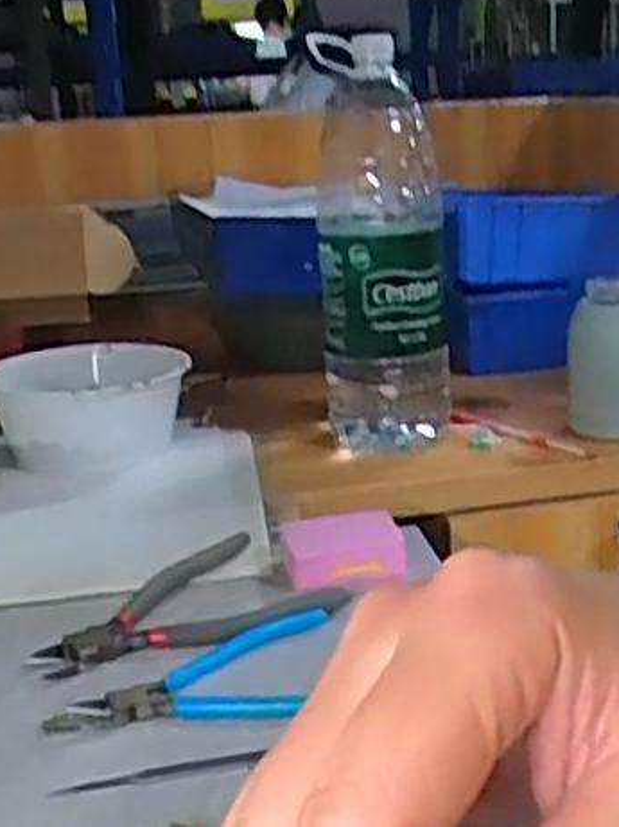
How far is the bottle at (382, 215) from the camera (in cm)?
90.1
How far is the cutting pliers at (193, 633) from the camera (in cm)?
64.8
